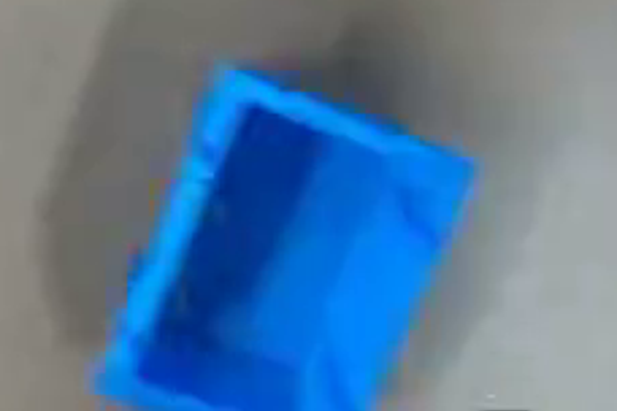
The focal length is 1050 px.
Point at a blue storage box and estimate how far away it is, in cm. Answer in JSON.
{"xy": [285, 266], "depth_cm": 52.2}
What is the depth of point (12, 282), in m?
0.52
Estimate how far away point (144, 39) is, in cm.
50.1
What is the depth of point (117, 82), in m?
0.51
